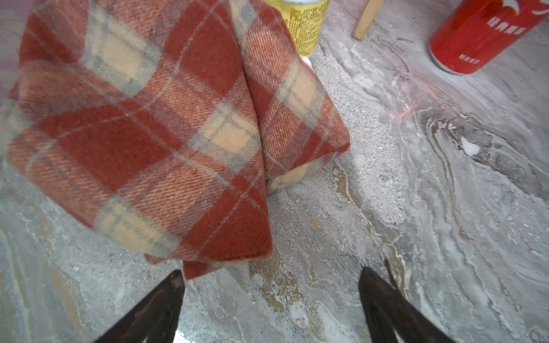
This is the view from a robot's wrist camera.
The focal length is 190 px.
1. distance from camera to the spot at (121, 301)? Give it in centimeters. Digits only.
13.9
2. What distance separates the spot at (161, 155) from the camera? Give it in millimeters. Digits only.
118
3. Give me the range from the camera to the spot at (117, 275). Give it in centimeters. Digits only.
14.4
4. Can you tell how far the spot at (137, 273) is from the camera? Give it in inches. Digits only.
5.7
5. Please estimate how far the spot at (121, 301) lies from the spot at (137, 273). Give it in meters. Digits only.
0.019
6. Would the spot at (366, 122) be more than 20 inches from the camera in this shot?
no
